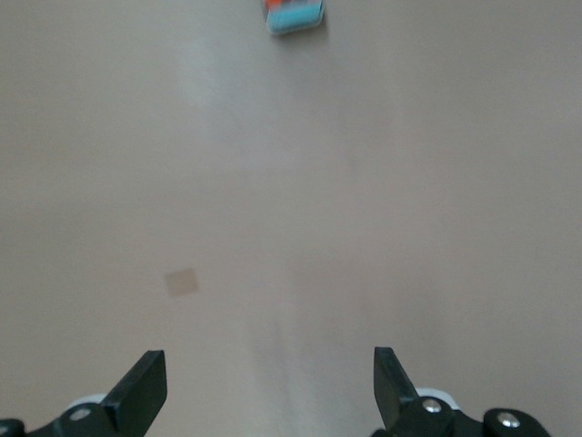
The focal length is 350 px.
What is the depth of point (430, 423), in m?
0.096
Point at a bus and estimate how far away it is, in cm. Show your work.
Pixel: (295, 15)
Endpoints: (265, 17), (323, 17)
Size in the image = 323 - 265 = 58 px
True size: about 5.3 cm
Depth = focal length * true size / size in the image = 350 * 5.3 / 58 = 32.0 cm
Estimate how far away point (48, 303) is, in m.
0.338
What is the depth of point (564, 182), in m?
0.333
